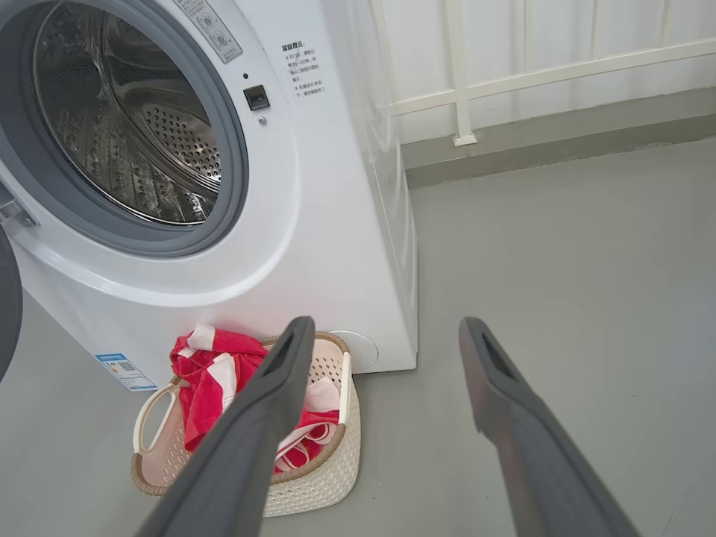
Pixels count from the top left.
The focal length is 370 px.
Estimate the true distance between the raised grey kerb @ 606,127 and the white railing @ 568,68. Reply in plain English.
roughly 8.2 inches
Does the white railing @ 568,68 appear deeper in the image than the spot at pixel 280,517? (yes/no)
Yes.
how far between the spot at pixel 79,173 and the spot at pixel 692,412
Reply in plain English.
My estimate is 35.6 inches.
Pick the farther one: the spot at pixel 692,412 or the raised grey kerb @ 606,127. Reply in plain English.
The raised grey kerb @ 606,127 is deeper.
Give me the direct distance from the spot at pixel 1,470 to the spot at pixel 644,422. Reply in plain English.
My estimate is 43.1 inches.
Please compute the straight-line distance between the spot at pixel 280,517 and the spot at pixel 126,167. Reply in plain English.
It comes to 25.6 inches.
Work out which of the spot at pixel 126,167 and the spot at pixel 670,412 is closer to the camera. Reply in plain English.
Should be the spot at pixel 670,412.
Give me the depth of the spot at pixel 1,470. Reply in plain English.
Looks like 27.4 inches.
